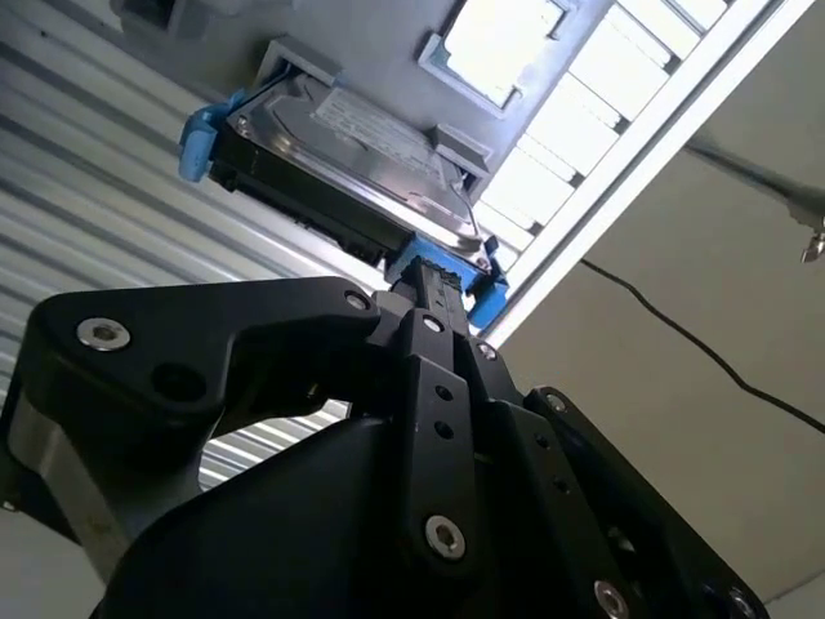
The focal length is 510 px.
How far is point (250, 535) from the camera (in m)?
0.061
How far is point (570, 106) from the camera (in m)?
0.295
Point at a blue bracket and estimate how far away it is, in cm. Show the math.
Position in the image: (487, 286)
Opposite edges: (408, 243), (505, 292)
Span in pixels = sqrt((505 - 408)^2 + (292 - 243)^2) = 109 px
Physical span ≈ 3.8 cm
Depth = focal length * physical span / span in pixels = 510 * 3.8 / 109 = 17.8 cm
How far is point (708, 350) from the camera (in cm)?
131.1
